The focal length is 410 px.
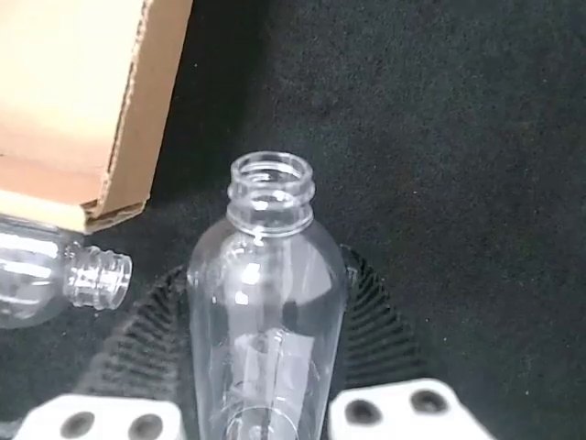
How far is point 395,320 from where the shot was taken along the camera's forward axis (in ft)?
0.328

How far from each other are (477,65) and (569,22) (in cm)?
3.9

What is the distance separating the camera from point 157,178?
0.526 feet

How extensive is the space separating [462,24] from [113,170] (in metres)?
0.135

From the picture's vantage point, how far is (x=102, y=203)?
111 millimetres

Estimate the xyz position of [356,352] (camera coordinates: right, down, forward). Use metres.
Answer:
(0.016, 0.031, 0.094)

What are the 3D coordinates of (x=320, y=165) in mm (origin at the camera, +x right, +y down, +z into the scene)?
(13, -19, 161)

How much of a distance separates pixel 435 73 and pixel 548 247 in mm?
83

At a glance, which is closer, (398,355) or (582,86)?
(398,355)

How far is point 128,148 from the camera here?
0.385 feet

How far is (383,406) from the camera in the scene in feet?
0.254

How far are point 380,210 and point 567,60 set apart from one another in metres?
0.091

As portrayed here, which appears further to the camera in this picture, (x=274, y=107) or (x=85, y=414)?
(x=274, y=107)

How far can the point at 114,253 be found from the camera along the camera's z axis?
15.5 cm

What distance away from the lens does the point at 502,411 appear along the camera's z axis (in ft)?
0.573

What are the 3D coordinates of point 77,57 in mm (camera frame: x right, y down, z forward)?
(-76, -58, 152)

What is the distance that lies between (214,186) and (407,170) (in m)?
0.075

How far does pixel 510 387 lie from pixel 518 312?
0.032 metres

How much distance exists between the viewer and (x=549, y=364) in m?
0.173

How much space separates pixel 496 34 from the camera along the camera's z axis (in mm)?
158

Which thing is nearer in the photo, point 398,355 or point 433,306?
point 398,355
